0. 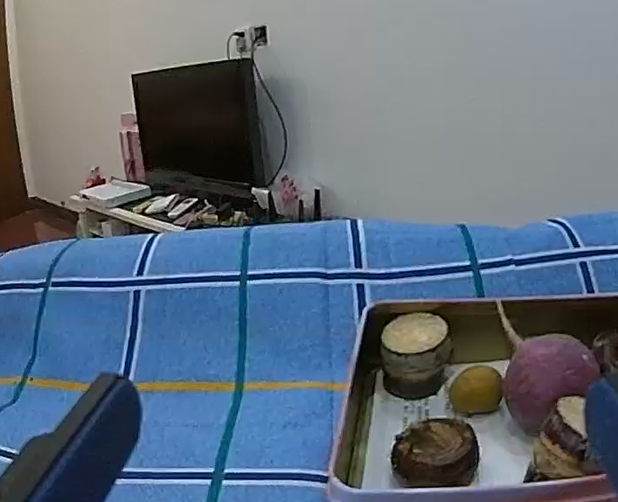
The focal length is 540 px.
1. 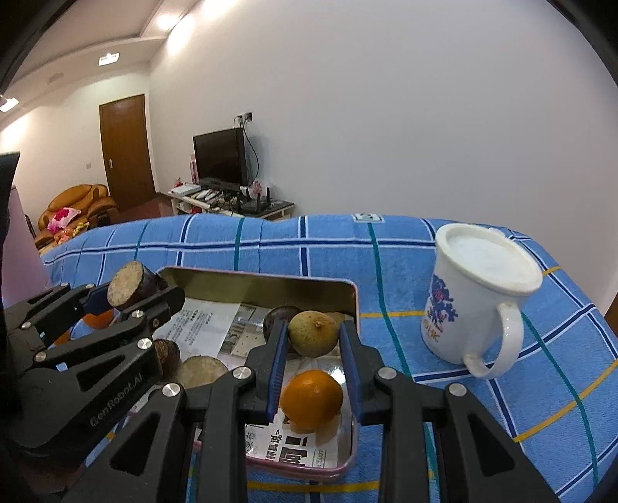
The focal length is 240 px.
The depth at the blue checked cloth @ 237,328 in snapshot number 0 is 35 cm.
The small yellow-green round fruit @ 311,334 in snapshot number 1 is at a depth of 12 cm.
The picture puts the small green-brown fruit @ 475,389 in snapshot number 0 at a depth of 26 cm.
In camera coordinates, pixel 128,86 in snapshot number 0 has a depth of 256 cm.
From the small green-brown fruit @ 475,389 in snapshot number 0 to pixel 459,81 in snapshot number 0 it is 126 cm.
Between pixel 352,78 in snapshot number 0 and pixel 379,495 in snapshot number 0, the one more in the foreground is pixel 379,495 in snapshot number 0.
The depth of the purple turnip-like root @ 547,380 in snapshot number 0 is 22 cm.
